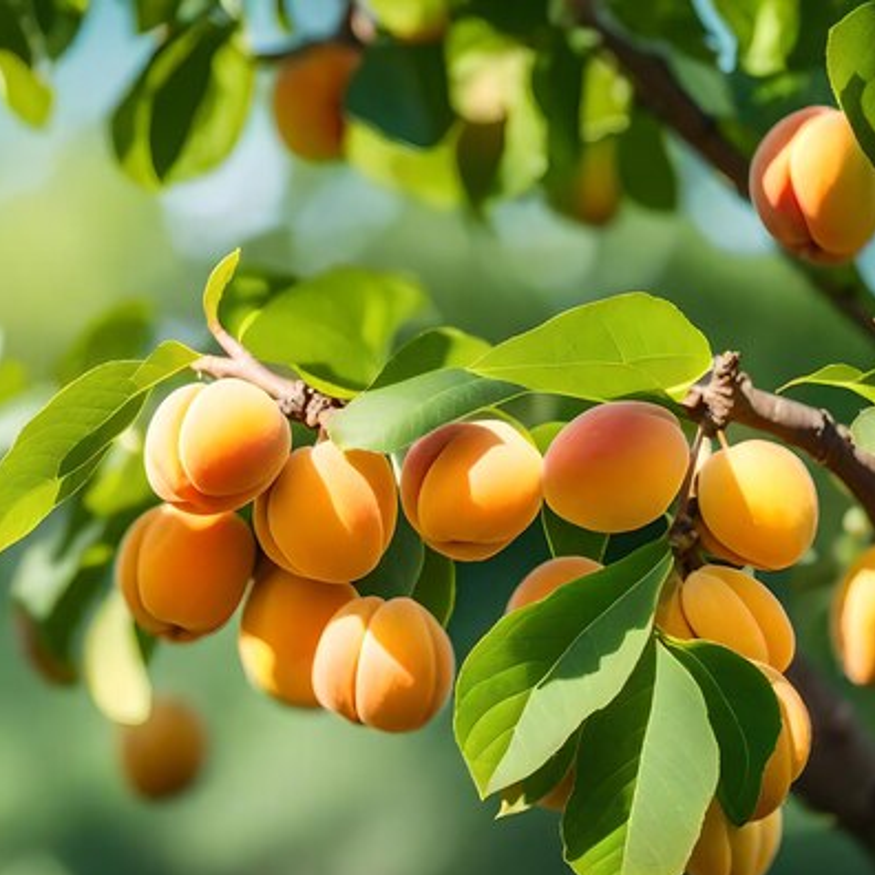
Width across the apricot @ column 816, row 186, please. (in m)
About 0.041 m across.
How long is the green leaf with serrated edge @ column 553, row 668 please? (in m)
My estimate is 0.085 m.
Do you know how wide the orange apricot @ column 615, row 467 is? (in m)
That'd be about 0.045 m.
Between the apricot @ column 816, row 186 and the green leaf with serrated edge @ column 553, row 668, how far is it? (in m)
Estimated: 0.221 m.
